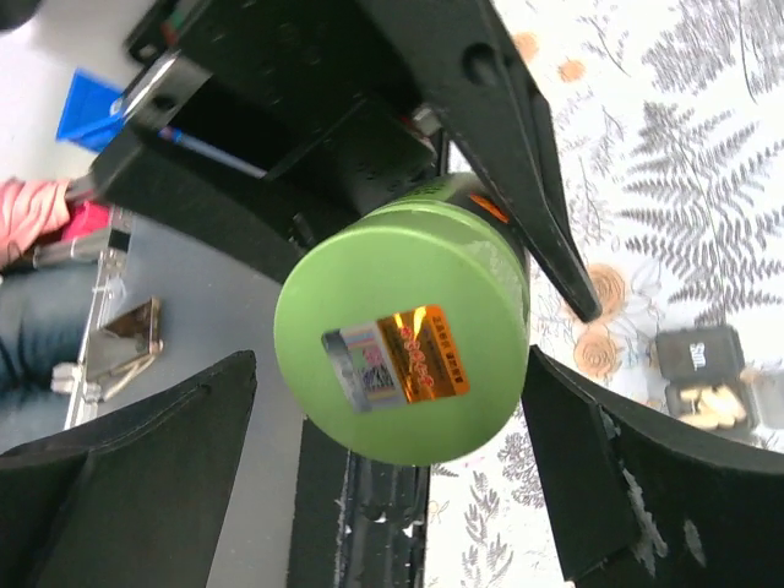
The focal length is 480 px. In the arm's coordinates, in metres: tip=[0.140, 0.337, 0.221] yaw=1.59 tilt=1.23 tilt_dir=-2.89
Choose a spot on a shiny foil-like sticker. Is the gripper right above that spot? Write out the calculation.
Shiny foil-like sticker: at (398, 360)
Where the gripper would land: (560, 405)
Gap right in the image: about 0.034 m, ignoring height (the point only appears left of the landing spot because of the viewpoint)
Gap up in the image: about -0.010 m, ignoring height (the point only appears above the landing spot because of the viewpoint)
Image right, in the arm's axes = (cos(yaw), sin(yaw)) = (cos(1.59), sin(1.59)) = (-0.019, 1.000)
Image up, in the arm's axes = (-sin(yaw), cos(yaw)) = (-1.000, -0.019)
Move = gap right * image right + gap up * image up = 0.034 * (-0.019, 1.000) + (-0.010) * (-1.000, -0.019) = (0.009, 0.034) m
New position = tip + move = (0.140, 0.337) + (0.009, 0.034) = (0.149, 0.371) m
Length of the move = sqrt(0.009^2 + 0.034^2) = 0.035 m
Lined up (within 0.02 m)? 0.035 >= 0.02, so no
